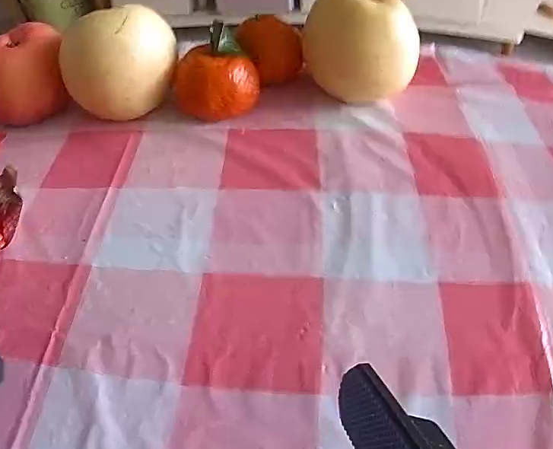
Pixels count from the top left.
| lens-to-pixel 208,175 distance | 26.0 cm |
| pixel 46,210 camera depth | 24.2 cm |
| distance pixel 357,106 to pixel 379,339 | 17.2 cm |
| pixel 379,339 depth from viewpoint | 19.0 cm |
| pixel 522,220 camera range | 23.7 cm |
